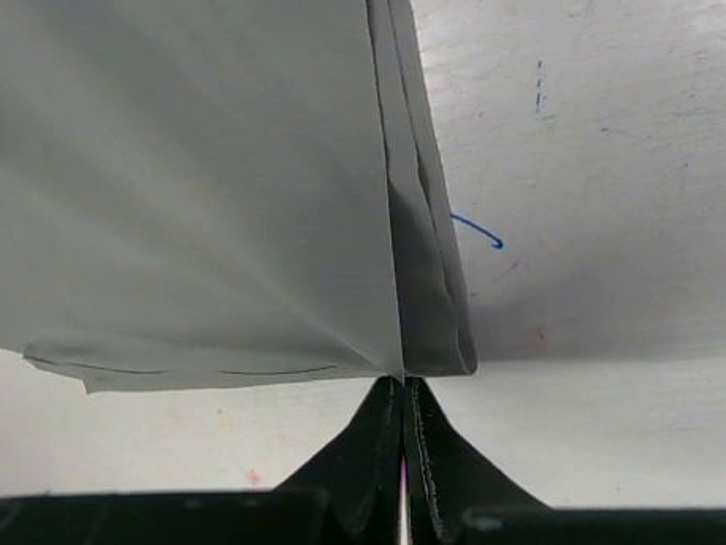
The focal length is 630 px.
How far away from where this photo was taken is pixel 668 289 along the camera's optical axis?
12.5 cm

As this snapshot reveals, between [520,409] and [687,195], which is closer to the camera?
[687,195]

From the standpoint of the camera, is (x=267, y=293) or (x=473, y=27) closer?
(x=473, y=27)

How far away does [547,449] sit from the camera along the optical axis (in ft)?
0.540

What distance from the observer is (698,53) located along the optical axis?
9.8cm

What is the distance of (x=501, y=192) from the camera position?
12.3 centimetres

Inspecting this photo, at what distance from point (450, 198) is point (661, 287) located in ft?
0.156

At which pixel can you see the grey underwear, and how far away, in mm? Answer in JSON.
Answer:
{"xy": [175, 137], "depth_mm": 134}

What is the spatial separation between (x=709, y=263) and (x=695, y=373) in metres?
0.030

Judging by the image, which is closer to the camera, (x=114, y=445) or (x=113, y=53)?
(x=113, y=53)

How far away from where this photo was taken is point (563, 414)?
155 mm

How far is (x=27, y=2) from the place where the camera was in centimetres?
12.7

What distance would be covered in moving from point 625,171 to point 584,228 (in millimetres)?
14

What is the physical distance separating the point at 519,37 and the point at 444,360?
7.7 cm

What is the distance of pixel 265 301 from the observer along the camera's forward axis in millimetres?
154

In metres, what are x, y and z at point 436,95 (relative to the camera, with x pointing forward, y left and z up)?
(0.115, -0.014, 0.033)

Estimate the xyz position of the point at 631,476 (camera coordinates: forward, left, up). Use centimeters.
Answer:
(16.2, -7.3, -5.5)

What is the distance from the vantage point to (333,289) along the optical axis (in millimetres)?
145
